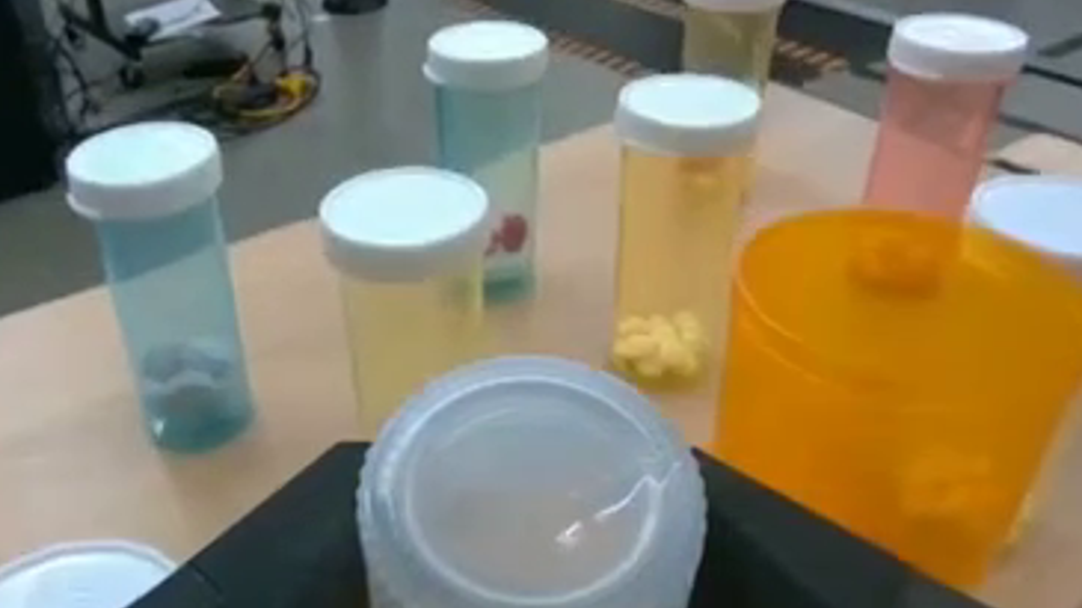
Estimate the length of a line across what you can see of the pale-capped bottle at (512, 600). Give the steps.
Real size ≈ 2.9 cm
Endpoints: (372, 600), (689, 600)
Size in pixels = 689 - 372 = 317 px
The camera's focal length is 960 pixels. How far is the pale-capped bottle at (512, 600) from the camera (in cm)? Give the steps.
Depth = focal length · real size / size in pixels = 960 · 2.9 / 317 = 8.8 cm
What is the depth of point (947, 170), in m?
0.215
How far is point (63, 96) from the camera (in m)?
2.725
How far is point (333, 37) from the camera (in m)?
3.253
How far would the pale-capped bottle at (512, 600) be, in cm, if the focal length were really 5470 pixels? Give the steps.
Depth = focal length · real size / size in pixels = 5470 · 2.9 / 317 = 50.0 cm
